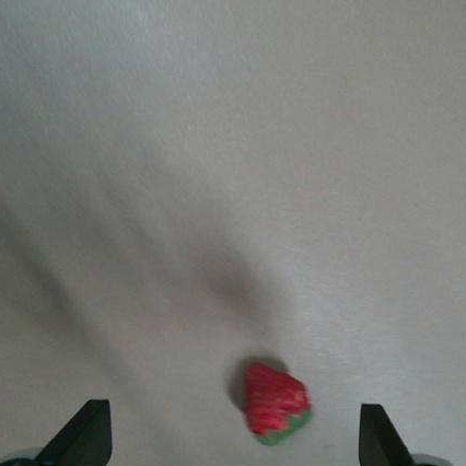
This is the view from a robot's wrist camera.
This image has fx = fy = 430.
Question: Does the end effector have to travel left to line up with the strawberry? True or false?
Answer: false

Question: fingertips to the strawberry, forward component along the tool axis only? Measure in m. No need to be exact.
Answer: About 0.02 m.

